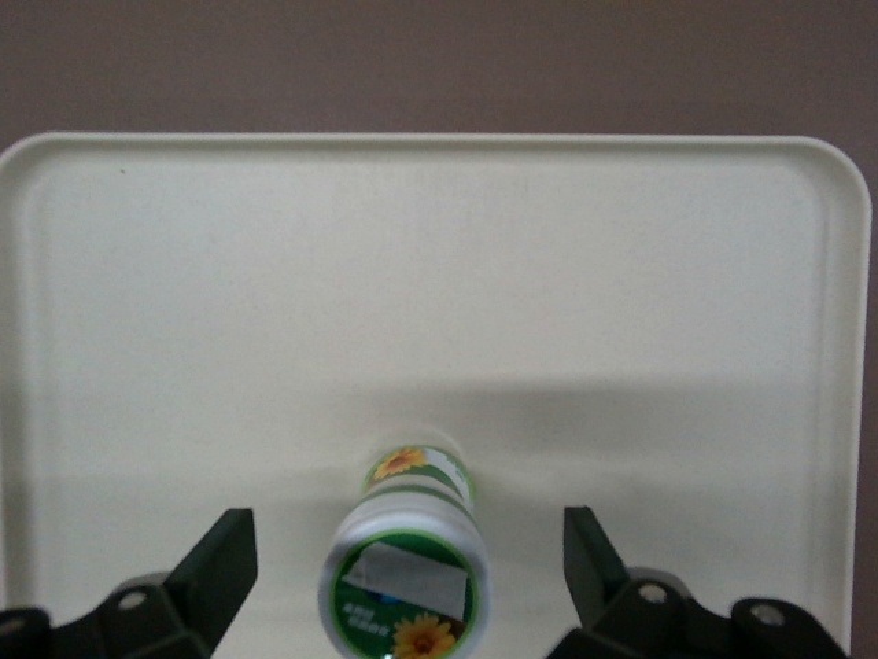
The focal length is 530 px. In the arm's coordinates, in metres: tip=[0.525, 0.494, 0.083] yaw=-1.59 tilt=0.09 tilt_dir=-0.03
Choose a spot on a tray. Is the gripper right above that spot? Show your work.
Tray: pixel (623, 316)
Where the gripper would land: (413, 506)
Gap right in the image ~ 0.092 m
Gap up in the image ~ 0.054 m
Image right, in the arm's axes = (cos(yaw), sin(yaw)) = (cos(-1.59), sin(-1.59)) = (-0.019, -1.000)
Image up, in the arm's axes = (-sin(yaw), cos(yaw)) = (1.000, -0.019)
Move = gap right * image right + gap up * image up = 0.092 * (-0.019, -1.000) + 0.054 * (1.000, -0.019) = (0.052, -0.093) m
Goal = tip + move = (0.525, 0.494) + (0.052, -0.093) = (0.577, 0.401) m
Length of the move = sqrt(0.052**2 + (-0.093)**2) = 0.107 m
Lined up (within 0.02 m)? 0.107 >= 0.02, so no
